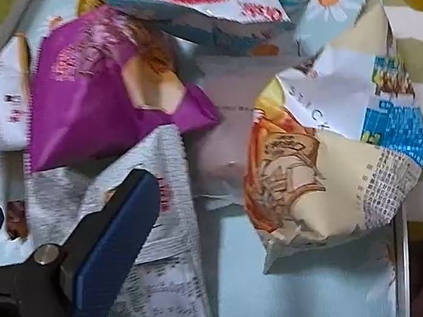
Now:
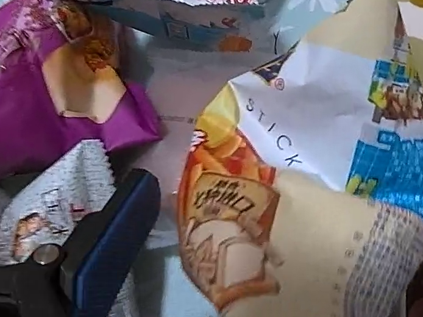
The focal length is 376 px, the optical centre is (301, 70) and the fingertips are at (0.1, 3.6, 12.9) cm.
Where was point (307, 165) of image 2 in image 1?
[333, 128]
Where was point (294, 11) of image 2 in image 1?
[311, 22]
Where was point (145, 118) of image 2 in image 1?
[204, 109]
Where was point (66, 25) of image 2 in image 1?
[136, 38]
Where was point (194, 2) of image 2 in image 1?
[241, 19]
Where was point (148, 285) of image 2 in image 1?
[209, 240]
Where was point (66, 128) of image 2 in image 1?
[141, 119]
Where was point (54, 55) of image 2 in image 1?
[130, 62]
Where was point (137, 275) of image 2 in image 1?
[201, 230]
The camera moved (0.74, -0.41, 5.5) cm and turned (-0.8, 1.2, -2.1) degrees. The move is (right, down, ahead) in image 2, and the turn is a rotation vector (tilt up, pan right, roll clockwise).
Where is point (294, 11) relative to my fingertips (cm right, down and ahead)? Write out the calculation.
In image 1: (311, 22)
Lens distortion: small
Corrected for the turn = (311, 22) rotated by (0.8, -1.2, 2.1) degrees = (305, 17)
Disparity in x = 305 − 294 = 11 px
Pixels from centre = 305 − 301 = 4 px
Depth = (focal length × move right − pixels from centre × move ahead) / disparity = (376 × 0.74 − 4 × 5.5) / 11 = (278.24 − 22) / 11 = 256.24 / 11 = 23.3 cm
Right of the camera = (x − centre x) × depth / focal length = (294 − 301) × 23.3 / 376 = -0.4 cm
Down from the camera = (y − centre y) × depth / focal length = (11 − 70) × 23.3 / 376 = -3.7 cm
From the fingertips = (right, down, depth) − fingertips = (-0.4, -3.7, 23.3) − (0.1, 3.6, 12.9) = (-0.5, -7.3, 10.4) cm
Between the fingers? no
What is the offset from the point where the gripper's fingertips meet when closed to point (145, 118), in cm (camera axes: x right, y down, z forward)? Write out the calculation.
In image 1: (204, 109)
Lens distortion: too large to triangulate
Estimated depth ≈ 15.3 cm
Right of the camera ≈ -6.8 cm
Down from the camera ≈ 2.1 cm
From the fingertips = (right, down, depth) − fingertips = (-6.8, 2.1, 15.3) − (0.1, 3.6, 12.9) = (-6.9, -1.5, 2.4) cm
Between the fingers? no
